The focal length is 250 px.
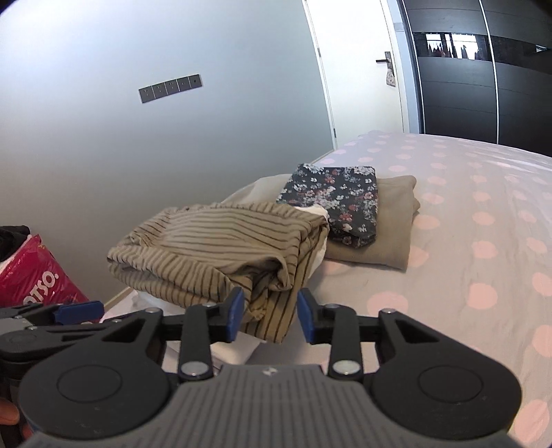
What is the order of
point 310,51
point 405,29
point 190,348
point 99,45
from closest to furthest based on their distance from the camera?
1. point 190,348
2. point 99,45
3. point 405,29
4. point 310,51

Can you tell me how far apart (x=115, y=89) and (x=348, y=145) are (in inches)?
49.37

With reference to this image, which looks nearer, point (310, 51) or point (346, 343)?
point (346, 343)

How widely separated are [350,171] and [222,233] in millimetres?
426

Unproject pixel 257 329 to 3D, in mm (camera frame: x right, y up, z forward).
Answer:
(-15, -113, 276)

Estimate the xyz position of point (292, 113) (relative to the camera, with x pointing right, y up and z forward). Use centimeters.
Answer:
(17.5, 92.9, 195.1)

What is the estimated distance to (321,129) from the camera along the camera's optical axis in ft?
7.409

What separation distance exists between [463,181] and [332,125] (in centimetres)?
184.6

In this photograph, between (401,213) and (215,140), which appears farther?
(215,140)

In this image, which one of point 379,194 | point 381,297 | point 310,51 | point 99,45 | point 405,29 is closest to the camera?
point 381,297

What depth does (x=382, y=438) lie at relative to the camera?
0.103ft

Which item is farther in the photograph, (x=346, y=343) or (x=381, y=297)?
(x=381, y=297)

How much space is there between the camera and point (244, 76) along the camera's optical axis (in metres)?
1.543

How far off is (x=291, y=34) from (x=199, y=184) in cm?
149.2

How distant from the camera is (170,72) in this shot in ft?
3.911

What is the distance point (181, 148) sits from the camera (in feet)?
4.531

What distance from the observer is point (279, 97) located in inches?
71.25

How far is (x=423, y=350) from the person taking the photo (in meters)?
0.058

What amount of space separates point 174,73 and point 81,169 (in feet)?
2.420

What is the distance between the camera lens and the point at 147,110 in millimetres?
1172

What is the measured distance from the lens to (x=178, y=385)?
49mm

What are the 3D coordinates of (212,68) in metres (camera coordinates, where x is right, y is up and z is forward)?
(-0.362, 0.992, 1.367)

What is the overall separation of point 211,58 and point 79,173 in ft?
3.394
